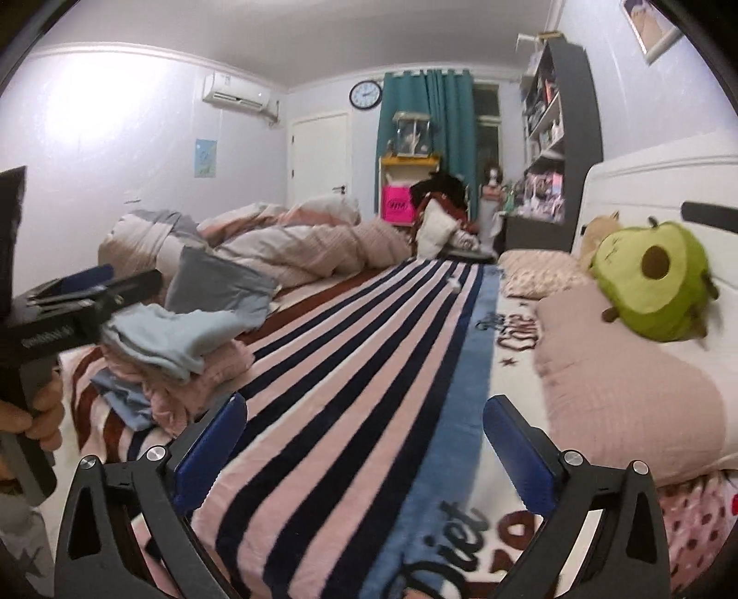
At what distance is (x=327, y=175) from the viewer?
10.620 feet

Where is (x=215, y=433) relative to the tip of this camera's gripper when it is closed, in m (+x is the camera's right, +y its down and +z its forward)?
(-0.052, 0.005, -0.047)

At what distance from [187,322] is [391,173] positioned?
2.92 m

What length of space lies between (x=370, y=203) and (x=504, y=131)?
1.79 meters

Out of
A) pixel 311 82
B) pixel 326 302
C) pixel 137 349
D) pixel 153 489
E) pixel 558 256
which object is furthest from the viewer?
pixel 311 82

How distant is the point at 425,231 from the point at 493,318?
1494 millimetres

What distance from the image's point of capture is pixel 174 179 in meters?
1.97

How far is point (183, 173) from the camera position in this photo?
2045 millimetres

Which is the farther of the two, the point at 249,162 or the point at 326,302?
the point at 249,162

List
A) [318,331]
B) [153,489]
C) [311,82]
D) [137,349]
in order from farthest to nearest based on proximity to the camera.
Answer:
[311,82] → [318,331] → [137,349] → [153,489]

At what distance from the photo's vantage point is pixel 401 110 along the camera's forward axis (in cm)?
251.9

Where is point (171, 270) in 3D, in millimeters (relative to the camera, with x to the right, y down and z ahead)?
(-522, -120, 641)

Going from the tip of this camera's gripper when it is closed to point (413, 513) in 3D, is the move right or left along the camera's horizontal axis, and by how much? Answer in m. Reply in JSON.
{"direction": "right", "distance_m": 0.050}

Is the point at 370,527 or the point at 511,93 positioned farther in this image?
the point at 511,93

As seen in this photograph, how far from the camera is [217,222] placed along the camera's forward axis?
86.9cm

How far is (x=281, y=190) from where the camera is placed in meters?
3.42

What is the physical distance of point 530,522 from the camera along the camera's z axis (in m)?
0.19

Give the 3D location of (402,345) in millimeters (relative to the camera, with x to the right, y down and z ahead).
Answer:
(81, 65, 578)

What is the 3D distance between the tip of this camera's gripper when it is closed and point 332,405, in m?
0.29

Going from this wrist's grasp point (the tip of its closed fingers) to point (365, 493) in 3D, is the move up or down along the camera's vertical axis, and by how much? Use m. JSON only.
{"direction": "down", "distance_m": 0.150}

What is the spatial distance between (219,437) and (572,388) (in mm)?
421

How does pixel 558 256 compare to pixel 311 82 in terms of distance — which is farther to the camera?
pixel 311 82

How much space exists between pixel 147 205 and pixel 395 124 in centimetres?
261.5

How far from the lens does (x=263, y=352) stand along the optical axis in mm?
533

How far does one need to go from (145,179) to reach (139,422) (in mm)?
2461

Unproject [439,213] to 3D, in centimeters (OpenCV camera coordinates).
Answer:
(57.2, -75.1, 196.6)

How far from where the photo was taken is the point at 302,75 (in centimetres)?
255.9
